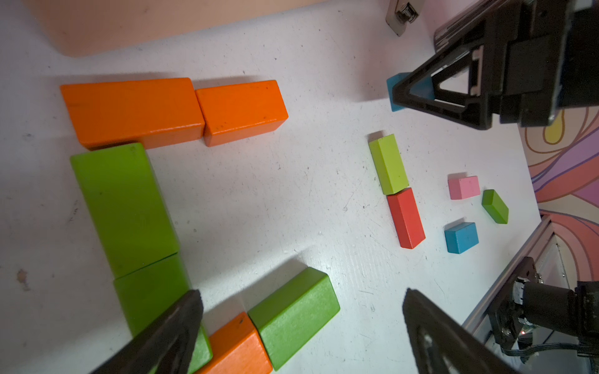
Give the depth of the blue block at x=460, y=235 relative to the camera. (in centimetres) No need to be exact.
28 cm
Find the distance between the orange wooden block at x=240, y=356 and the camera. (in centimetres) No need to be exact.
12 cm
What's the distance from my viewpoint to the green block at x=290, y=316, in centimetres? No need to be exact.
14 cm
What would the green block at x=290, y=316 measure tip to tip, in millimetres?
58 mm
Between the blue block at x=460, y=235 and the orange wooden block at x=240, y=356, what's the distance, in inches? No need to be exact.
12 in
